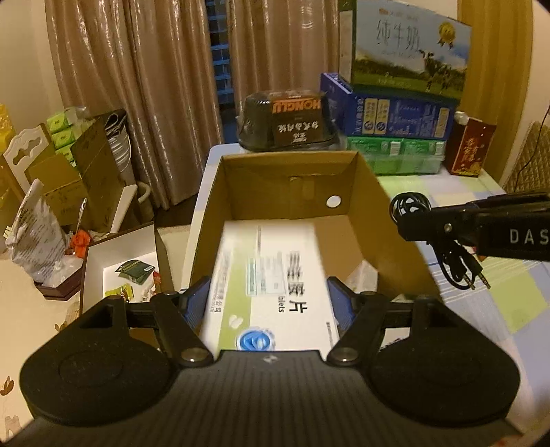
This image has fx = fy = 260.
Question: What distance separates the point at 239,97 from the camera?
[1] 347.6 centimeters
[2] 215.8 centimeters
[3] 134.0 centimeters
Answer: 3

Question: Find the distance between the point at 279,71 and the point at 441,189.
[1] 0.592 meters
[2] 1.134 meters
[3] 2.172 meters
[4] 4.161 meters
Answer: 2

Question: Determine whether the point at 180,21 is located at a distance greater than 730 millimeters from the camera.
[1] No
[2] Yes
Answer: 2

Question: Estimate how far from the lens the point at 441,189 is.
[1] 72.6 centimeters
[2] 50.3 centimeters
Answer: 2

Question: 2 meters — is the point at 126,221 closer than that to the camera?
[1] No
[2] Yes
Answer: 2

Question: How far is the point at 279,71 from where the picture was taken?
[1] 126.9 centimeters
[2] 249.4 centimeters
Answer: 1

